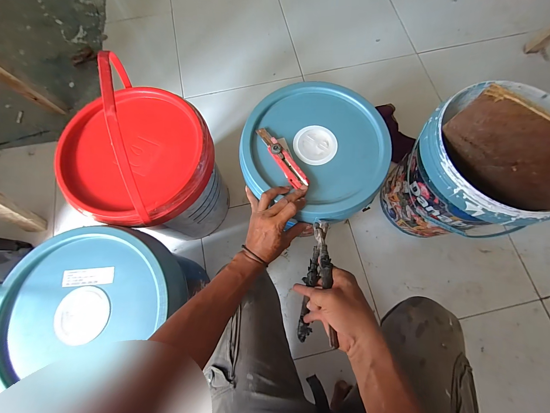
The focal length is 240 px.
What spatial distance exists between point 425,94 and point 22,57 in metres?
1.64

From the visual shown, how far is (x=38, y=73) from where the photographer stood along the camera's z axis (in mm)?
971

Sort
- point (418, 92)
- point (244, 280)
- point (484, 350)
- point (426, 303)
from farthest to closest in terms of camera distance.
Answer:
point (418, 92) → point (484, 350) → point (426, 303) → point (244, 280)

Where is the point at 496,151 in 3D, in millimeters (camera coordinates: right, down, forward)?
(401, -100, 443)

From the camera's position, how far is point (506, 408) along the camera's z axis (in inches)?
25.71

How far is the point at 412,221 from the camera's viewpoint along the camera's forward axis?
709mm

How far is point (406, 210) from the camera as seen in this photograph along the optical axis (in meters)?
0.70

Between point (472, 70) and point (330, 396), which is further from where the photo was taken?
point (472, 70)

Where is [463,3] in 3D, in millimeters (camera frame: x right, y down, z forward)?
(853, -916, 1102)

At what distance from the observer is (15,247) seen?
2.461 ft

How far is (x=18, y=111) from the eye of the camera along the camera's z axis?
934 mm

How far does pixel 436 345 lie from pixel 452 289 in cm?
39.9

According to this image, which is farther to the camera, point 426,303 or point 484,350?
point 484,350

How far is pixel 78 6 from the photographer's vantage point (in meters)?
1.10

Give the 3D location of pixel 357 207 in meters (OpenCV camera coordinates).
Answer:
(0.160, 0.001, 0.470)

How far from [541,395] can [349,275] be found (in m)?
0.78

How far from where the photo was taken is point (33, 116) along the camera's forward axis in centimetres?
94.1

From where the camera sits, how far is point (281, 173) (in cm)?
49.0

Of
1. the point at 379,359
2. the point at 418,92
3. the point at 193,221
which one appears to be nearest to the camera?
the point at 379,359

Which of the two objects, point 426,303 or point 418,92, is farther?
point 418,92

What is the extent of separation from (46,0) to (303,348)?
1.76 m

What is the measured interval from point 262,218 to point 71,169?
0.41m

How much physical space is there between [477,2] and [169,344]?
170.1 cm
